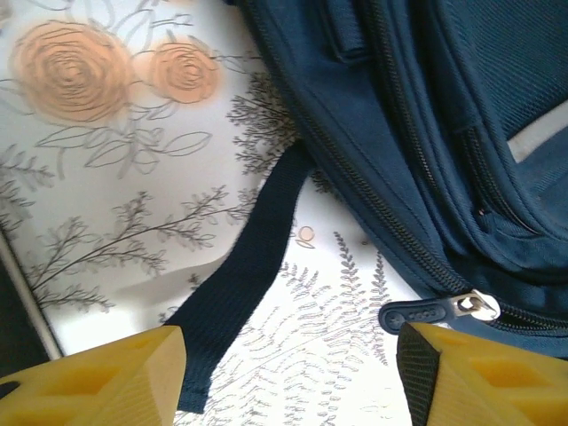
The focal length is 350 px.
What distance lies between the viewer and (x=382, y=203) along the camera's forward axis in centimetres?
13.1

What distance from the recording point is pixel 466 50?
0.13m

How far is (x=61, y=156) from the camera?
0.13 metres

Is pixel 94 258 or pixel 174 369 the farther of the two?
pixel 94 258

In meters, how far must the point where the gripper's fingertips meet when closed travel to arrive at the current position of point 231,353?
0.07

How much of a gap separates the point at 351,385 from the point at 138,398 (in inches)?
5.34

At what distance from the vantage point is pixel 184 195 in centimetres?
14.6

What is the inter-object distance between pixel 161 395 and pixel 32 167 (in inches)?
3.95

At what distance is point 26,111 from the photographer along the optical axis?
126 millimetres

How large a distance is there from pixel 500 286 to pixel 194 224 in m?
0.13

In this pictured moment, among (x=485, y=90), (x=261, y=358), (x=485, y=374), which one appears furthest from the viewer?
(x=261, y=358)

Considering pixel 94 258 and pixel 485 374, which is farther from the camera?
pixel 94 258

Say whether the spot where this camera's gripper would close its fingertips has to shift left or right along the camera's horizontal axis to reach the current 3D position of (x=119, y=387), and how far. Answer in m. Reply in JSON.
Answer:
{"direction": "left", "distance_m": 0.032}

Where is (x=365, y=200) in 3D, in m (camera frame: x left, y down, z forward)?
(-0.030, -0.005, 0.133)

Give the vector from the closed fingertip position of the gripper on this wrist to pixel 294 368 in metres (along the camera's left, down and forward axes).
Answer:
(-0.002, 0.039, 0.070)

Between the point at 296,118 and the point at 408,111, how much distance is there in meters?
0.04

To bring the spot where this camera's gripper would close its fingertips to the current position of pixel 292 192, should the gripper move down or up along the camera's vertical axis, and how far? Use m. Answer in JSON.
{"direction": "up", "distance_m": 0.044}

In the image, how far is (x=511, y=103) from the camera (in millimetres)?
138

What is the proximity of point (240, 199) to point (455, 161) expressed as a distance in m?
0.09

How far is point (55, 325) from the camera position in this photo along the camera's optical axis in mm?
128

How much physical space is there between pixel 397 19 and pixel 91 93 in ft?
0.40

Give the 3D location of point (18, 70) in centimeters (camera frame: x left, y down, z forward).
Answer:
(9.8, -5.2, 12.5)

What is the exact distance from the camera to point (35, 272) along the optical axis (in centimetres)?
12.6

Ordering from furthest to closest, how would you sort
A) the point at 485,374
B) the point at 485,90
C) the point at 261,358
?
the point at 261,358
the point at 485,90
the point at 485,374

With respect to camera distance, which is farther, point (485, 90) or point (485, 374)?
point (485, 90)

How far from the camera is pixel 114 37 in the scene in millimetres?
137

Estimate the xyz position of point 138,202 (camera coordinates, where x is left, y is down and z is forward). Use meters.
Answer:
(0.060, -0.004, 0.140)
